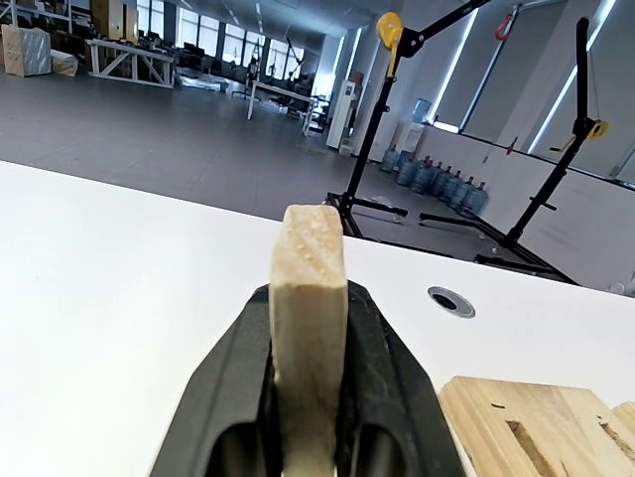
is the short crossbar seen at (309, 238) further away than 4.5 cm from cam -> Yes.
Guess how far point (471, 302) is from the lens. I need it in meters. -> About 0.387 m.
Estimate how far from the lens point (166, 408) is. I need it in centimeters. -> About 17.2 cm.
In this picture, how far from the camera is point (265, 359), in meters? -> About 0.062 m.
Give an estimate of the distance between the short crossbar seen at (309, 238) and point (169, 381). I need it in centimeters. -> About 16.8 cm.
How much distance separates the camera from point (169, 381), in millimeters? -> About 187 mm.
